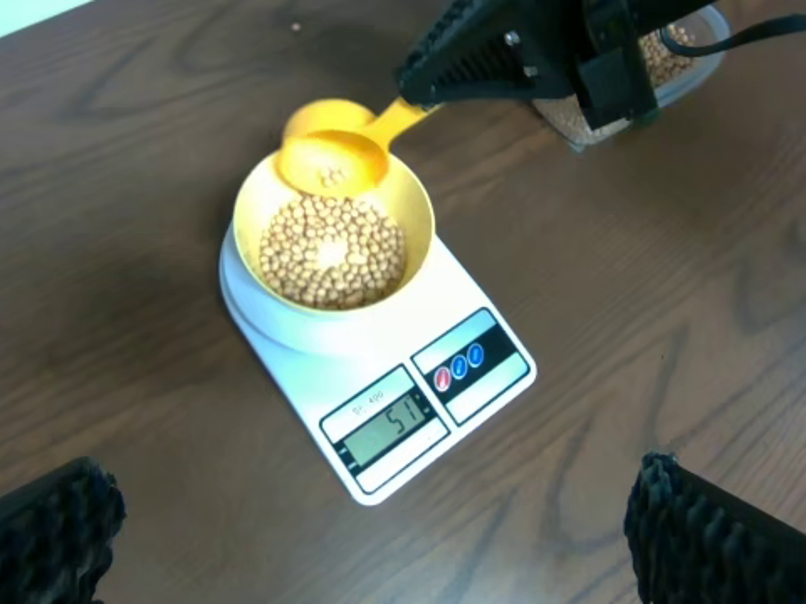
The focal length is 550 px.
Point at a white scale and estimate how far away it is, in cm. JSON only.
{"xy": [395, 376], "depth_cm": 35.6}
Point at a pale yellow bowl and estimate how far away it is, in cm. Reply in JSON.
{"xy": [264, 193], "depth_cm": 33.8}
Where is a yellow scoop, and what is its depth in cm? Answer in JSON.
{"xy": [334, 148], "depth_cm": 31.8}
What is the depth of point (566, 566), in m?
0.344
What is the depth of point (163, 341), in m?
0.369
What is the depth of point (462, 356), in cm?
36.8
